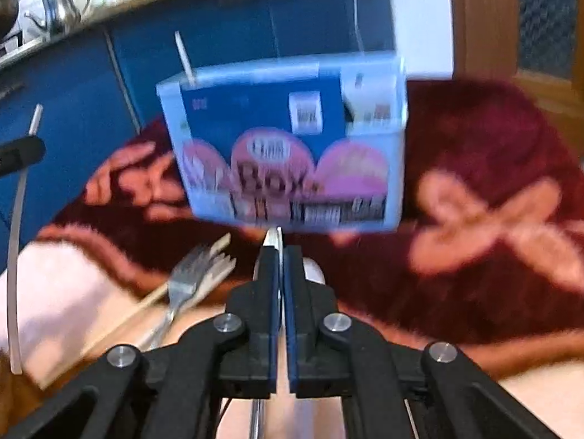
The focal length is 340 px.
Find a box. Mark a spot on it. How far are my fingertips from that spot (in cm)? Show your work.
Where the fingertips would meet: at (279, 262), depth ≈ 12.9 cm
Box: at (293, 141), depth ≈ 23.0 cm
Forward = object depth - fingertip depth = 23.0 - 12.9 = 10.1 cm
Right of the fingertips ≈ 1.0 cm
Down from the fingertips ≈ -5.4 cm
Total distance = √(forward² + right² + down²) = √(10.1² + 1.0² + (-5.4)²) = 11.5 cm
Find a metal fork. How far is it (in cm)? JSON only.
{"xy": [187, 275], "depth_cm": 23.2}
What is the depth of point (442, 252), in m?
0.212
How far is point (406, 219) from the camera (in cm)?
27.7
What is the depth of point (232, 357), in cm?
7.0
